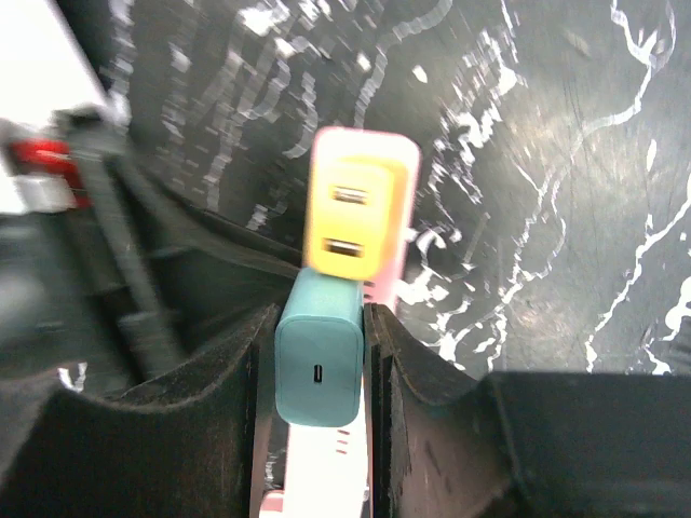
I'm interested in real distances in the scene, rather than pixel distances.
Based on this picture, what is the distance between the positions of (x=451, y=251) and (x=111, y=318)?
5.83 inches

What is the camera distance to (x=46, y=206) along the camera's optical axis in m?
0.106

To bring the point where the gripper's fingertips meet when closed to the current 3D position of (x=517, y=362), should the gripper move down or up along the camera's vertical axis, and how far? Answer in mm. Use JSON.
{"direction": "down", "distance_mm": 34}

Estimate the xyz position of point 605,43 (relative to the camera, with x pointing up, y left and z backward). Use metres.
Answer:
(0.088, -0.104, -0.168)

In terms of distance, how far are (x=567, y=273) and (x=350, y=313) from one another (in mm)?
118

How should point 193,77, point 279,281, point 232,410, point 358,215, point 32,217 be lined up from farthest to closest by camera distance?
1. point 193,77
2. point 279,281
3. point 358,215
4. point 32,217
5. point 232,410

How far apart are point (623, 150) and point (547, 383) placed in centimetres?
18.3

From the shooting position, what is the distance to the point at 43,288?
116mm

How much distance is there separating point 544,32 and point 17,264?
20.4 centimetres

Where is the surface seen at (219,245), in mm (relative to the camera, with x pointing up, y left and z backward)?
(6, 43, -145)

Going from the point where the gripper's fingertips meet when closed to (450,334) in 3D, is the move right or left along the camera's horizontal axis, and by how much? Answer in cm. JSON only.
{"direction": "right", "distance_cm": 6.2}

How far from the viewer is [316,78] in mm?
201

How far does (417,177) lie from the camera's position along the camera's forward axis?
7.96 inches

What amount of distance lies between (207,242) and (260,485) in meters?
0.076

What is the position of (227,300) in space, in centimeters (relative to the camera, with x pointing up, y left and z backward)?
(-1.4, 4.5, -15.9)

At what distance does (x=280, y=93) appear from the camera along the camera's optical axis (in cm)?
20.8

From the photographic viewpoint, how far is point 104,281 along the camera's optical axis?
125mm

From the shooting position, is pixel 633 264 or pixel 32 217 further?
pixel 633 264

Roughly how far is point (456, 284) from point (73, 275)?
0.530ft

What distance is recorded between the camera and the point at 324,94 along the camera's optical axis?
7.97 inches

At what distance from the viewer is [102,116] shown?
150mm

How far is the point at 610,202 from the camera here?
7.23 inches

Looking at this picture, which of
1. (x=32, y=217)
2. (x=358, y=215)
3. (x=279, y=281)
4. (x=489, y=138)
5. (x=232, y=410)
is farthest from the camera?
(x=489, y=138)

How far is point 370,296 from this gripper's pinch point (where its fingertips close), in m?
0.061

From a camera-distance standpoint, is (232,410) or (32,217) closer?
(232,410)

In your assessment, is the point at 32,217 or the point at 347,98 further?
the point at 347,98

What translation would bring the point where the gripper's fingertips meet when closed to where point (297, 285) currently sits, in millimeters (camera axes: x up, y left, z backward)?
(9, 9, -2)
